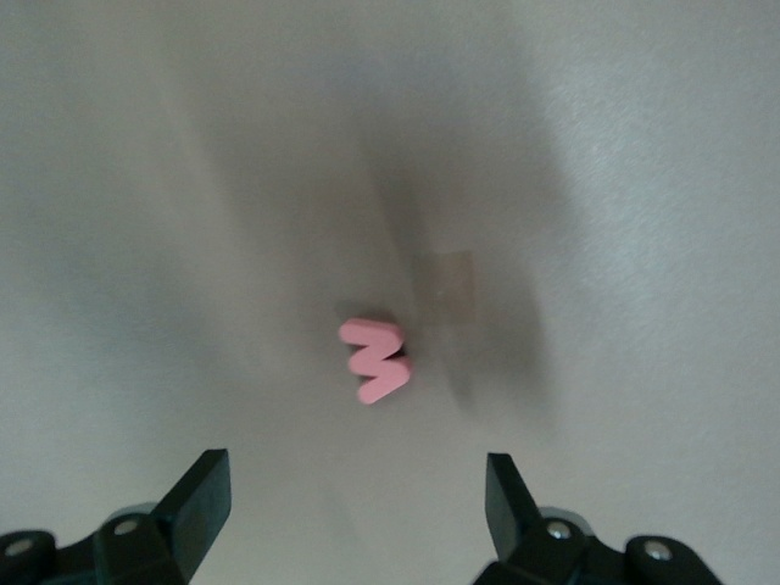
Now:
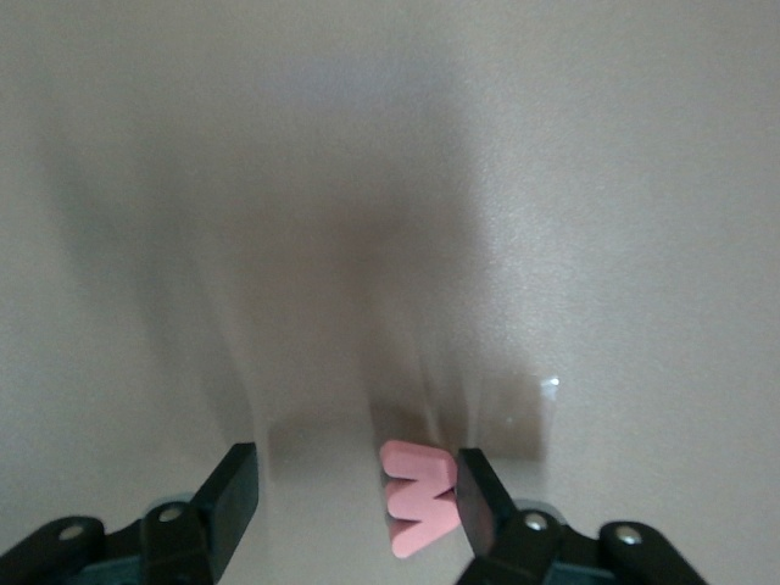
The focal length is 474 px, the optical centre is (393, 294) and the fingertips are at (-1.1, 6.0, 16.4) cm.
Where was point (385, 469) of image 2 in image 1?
[342, 339]
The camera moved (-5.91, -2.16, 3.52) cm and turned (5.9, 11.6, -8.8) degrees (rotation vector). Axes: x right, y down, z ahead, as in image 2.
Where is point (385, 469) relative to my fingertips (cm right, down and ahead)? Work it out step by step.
Same point in image 1: (342, 339)
Lens distortion: small
With the camera's turn undone = (342, 339) rotated by (-5.9, -11.6, 8.8) degrees = (229, 376)
Parallax in x = 229 - 385 = -156 px
Pixels from centre = 229 - 393 = -164 px
Depth = (focal length * move right - pixels from centre * move ahead) / parallax = (474 * (-5.91) - (-164) * 3.52) / (-156) = (-2801.34 - (-577.28)) / (-156) = -2224.06 / (-156) = 14.3 cm
Right of the camera = (x - centre x) * depth / focal length = (385 - 393) * 14.3 / 474 = -0.2 cm
Down from the camera = (y - centre y) * depth / focal length = (469 - 294) * 14.3 / 474 = 5.3 cm
Offset = (right, down, depth) - fingertips = (-0.2, 5.3, 14.3) - (-1.1, 6.0, 16.4) = (0.9, -0.7, -2.1) cm
Is that point where the fingertips would close? yes
